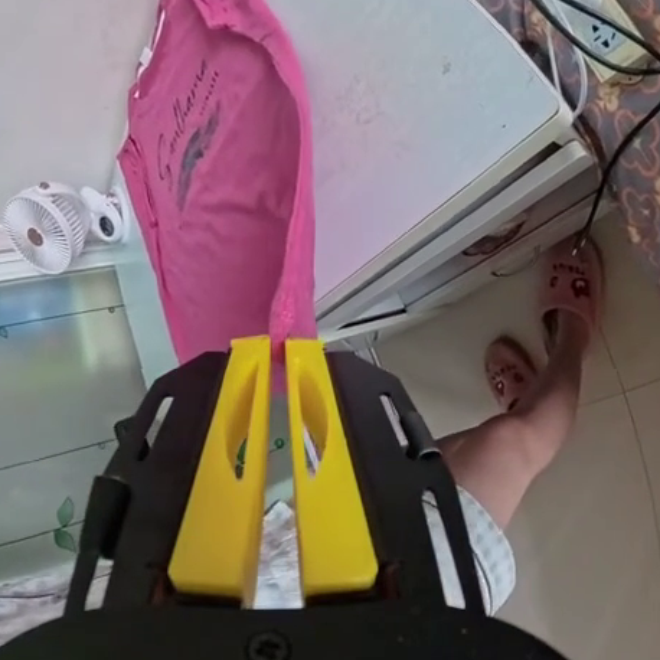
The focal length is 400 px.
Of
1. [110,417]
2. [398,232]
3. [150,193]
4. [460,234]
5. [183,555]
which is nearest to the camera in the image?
[183,555]

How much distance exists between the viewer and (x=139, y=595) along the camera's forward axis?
51 mm

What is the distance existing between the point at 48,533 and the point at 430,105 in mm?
1084

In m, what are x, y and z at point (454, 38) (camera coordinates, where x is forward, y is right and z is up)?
(0.210, 0.084, 0.182)

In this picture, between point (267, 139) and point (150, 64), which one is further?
point (150, 64)

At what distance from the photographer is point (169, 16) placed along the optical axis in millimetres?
445

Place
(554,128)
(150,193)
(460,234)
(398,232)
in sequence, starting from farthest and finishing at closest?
(150,193), (460,234), (398,232), (554,128)

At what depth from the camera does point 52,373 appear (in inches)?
34.13

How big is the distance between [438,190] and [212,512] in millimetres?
239

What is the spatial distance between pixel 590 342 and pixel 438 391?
492 mm

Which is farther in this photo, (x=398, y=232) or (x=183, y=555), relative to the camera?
(x=398, y=232)

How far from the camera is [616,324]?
2.605 ft

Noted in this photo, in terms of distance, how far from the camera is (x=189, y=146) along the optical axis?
48.1 centimetres

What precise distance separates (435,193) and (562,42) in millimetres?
301

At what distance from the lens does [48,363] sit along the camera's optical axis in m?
0.87

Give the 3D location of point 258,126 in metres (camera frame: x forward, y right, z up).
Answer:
(0.365, -0.067, 0.204)

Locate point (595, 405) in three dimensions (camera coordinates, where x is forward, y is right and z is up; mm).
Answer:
(847, 644, -176)

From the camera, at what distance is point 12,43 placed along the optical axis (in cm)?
42.2

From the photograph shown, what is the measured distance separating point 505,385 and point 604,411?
0.27 meters

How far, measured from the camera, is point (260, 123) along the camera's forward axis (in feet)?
1.20

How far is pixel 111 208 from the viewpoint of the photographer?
809 mm

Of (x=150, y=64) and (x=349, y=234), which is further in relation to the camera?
(x=150, y=64)

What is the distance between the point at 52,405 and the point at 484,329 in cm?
116.3
